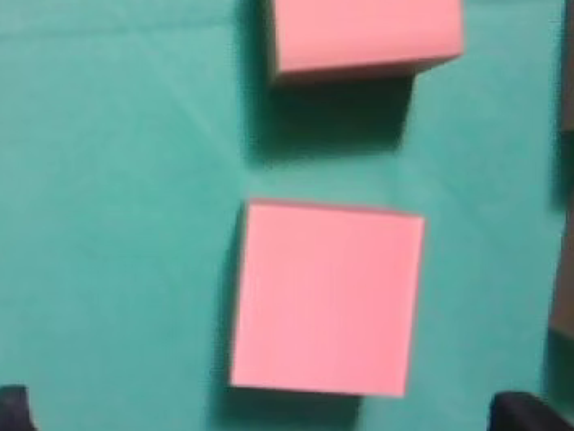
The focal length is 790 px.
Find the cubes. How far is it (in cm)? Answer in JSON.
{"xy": [325, 297], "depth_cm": 13.7}
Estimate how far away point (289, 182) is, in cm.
16.3
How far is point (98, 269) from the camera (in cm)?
16.3
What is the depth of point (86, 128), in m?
0.160
